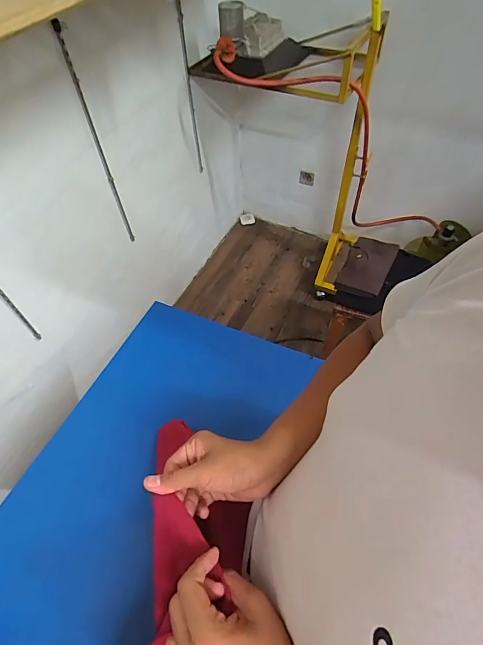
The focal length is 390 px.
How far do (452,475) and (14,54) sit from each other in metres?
1.024

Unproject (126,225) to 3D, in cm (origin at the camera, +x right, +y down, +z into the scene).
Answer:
(-42.4, -35.8, 141.6)

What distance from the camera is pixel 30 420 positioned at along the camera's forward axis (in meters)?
1.351

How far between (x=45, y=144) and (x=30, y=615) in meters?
0.999

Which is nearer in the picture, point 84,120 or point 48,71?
point 48,71

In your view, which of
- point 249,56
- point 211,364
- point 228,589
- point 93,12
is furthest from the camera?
point 249,56

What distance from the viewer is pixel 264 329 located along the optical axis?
1918 mm

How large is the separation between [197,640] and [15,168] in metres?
1.060

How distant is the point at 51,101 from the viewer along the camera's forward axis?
912mm

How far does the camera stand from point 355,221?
1896 mm

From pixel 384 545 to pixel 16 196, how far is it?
112.3 centimetres

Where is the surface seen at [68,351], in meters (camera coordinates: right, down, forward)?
(-0.614, 0.103, 1.367)

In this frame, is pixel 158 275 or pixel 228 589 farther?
pixel 158 275

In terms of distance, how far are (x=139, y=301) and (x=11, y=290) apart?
0.604 m

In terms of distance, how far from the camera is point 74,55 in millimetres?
1074

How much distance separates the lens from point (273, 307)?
1.972 m

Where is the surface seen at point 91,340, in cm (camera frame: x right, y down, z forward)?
(-56.8, 7.0, 145.4)

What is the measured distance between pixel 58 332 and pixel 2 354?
0.187 meters

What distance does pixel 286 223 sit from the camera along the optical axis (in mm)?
2210

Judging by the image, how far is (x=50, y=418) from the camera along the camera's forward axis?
141.8cm

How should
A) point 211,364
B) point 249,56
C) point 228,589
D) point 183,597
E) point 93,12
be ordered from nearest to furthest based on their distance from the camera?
point 183,597 → point 228,589 → point 211,364 → point 93,12 → point 249,56

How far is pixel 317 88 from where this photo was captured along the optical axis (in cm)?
121.8
